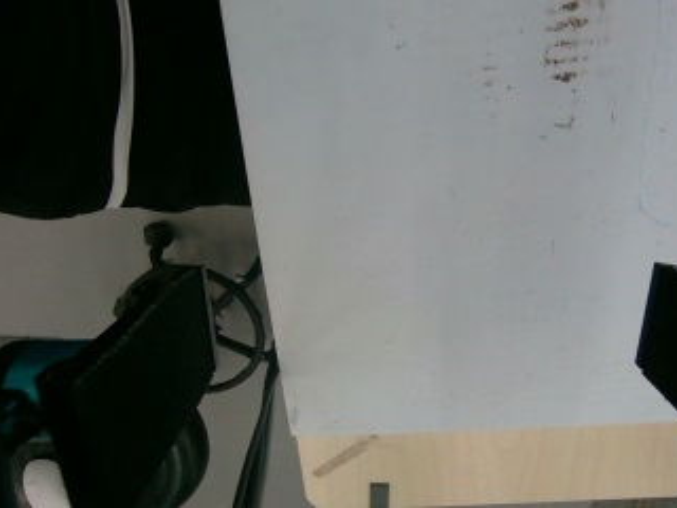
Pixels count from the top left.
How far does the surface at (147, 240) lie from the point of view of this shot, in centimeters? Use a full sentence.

The range from the camera to the surface at (147, 240) is 113.5 cm.

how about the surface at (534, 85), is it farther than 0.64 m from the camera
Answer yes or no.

No

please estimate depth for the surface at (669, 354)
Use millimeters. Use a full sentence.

Looking through the camera, the surface at (669, 354) is about 87 mm away.

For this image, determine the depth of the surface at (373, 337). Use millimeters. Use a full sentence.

The surface at (373, 337) lies at roughly 403 mm from the camera.

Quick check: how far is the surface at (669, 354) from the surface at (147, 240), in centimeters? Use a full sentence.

Going straight from the surface at (669, 354) to the surface at (147, 240) covers 117.2 cm.

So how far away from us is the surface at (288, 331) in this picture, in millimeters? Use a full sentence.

The surface at (288, 331) has a depth from the camera of 409 mm.

